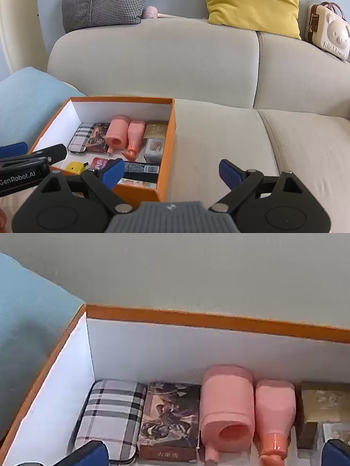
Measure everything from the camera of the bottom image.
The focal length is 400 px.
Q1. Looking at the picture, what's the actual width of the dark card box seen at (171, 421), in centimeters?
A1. It's about 5.5 centimeters across.

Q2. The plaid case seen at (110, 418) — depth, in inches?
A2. I'd say 14.5 inches.

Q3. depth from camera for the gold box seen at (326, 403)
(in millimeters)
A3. The depth is 395 millimeters.

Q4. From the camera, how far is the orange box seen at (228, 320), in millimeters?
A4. Roughly 381 millimeters from the viewpoint.

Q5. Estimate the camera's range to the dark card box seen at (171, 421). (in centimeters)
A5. Around 37.1 centimeters.

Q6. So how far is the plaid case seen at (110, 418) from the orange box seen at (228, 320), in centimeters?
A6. Approximately 14.9 centimeters.

